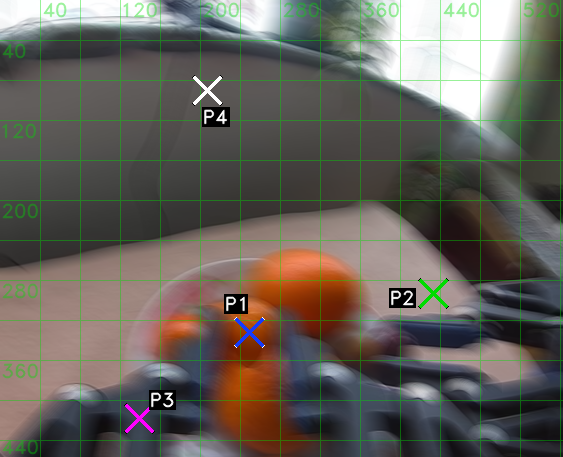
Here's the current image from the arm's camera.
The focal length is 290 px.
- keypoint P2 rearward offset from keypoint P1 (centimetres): 21.6
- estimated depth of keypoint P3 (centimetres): 5.4
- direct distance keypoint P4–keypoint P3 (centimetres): 36.4
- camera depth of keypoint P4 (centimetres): 33.5
